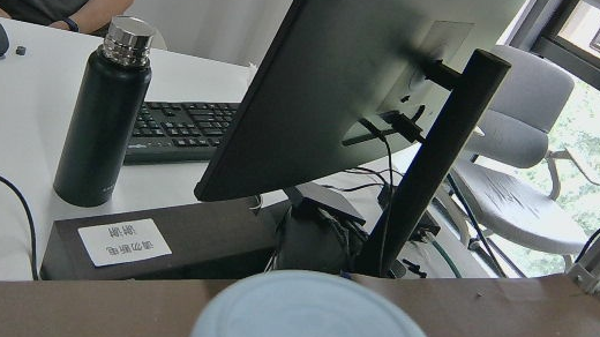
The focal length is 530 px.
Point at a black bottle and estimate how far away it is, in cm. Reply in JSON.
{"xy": [115, 81], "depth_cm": 55.9}
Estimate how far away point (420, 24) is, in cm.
54.0
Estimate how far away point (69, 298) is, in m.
0.394
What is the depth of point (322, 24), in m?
0.432
